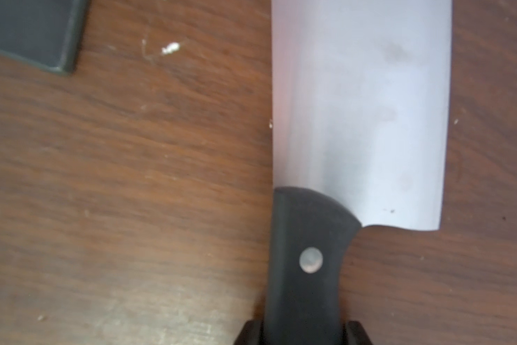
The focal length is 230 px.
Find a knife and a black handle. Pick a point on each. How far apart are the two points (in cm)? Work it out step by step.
Knife: at (362, 38), depth ≈ 8.8 cm
Black handle: at (313, 223), depth ≈ 8.2 cm
Difference across the image ≈ 6.7 cm
Depth difference = 8.8 − 8.2 = 0.6 cm
Straight-line distance = √(difference across the image² + depth difference²) = √(6.7² + 0.6²) = 6.7 cm
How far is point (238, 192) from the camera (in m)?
0.09
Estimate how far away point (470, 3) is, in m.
0.09
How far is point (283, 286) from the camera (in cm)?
7.7
